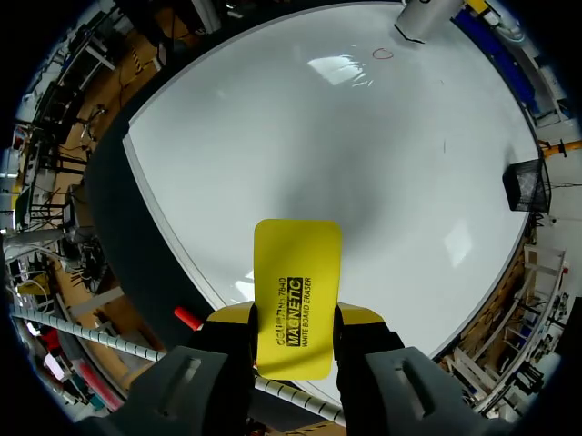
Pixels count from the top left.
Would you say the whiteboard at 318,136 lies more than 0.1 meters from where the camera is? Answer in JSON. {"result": true}
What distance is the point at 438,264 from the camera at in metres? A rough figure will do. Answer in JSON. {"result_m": 0.18}
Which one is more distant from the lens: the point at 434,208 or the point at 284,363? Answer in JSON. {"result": "point at 434,208"}
